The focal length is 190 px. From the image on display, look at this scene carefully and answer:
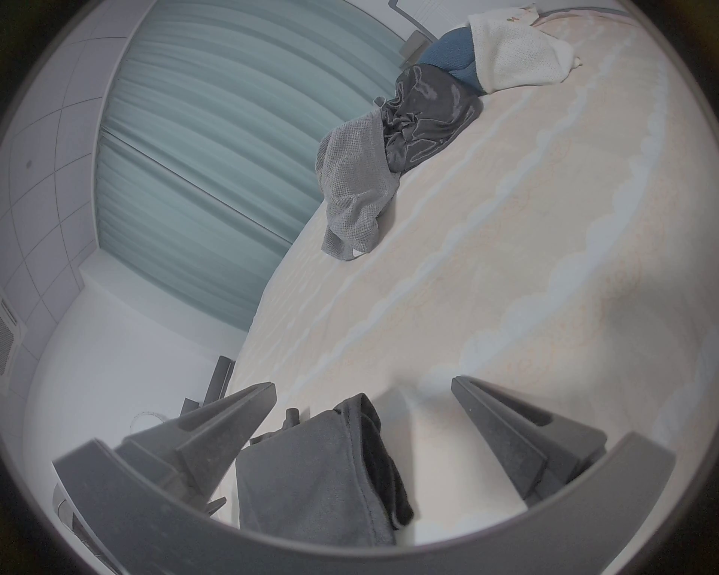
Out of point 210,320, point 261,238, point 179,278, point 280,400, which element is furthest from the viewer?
point 210,320

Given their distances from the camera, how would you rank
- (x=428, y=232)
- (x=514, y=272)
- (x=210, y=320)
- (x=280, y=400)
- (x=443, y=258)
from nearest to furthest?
1. (x=514, y=272)
2. (x=443, y=258)
3. (x=428, y=232)
4. (x=280, y=400)
5. (x=210, y=320)

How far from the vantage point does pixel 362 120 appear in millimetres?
234

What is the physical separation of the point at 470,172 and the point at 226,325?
9.394 ft

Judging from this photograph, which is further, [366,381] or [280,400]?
[280,400]

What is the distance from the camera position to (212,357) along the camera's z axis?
6.663 feet

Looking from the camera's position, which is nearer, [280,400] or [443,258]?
[443,258]

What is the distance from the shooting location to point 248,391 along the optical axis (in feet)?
0.24

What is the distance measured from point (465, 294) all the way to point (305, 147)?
1.42 meters

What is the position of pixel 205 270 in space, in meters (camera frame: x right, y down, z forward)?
(-1.599, -0.175, 1.688)

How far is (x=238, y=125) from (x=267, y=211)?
66.4cm

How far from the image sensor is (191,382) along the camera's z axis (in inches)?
70.74

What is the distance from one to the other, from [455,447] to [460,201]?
0.17 m

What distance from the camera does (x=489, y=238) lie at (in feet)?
0.35

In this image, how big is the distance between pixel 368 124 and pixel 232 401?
0.34 meters

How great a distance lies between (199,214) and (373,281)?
6.135ft

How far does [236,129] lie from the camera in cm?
93.5

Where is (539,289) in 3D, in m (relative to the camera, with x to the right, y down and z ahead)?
(0.084, 0.001, 0.070)

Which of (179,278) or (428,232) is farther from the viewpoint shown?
(179,278)

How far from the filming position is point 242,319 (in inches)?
87.46

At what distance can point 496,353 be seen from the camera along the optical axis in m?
0.08

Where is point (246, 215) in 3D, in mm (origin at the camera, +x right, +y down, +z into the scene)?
(-898, -575, 1360)

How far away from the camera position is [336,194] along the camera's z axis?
0.22 m
